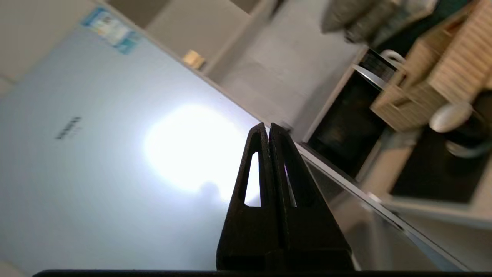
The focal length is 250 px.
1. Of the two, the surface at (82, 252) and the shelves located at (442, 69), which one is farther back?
The shelves located at (442, 69)
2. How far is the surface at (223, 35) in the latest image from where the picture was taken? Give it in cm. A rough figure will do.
141 cm
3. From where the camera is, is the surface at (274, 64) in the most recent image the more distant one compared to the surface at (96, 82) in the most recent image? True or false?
True
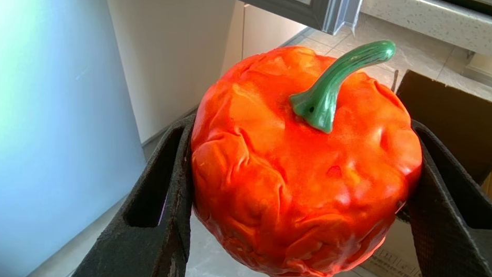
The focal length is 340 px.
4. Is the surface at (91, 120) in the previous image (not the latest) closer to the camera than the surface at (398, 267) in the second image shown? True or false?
True
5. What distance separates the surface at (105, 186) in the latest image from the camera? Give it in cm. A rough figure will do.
105 cm
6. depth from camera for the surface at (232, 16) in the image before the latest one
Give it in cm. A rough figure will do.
143 cm
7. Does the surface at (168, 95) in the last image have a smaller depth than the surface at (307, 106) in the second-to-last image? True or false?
True
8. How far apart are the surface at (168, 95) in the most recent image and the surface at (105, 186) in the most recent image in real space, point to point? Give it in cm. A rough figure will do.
36 cm
